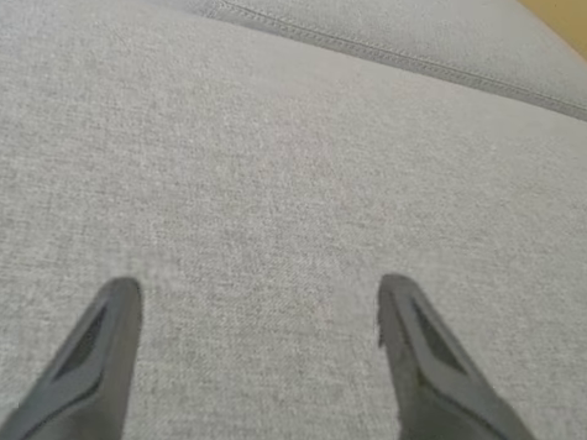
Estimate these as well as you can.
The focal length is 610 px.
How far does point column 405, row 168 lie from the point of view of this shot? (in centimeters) 25 cm
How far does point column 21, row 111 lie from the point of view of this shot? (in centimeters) 19 cm
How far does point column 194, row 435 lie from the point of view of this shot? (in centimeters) 13 cm
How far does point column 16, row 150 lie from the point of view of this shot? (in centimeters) 18 cm
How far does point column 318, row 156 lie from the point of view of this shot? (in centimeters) 24 cm
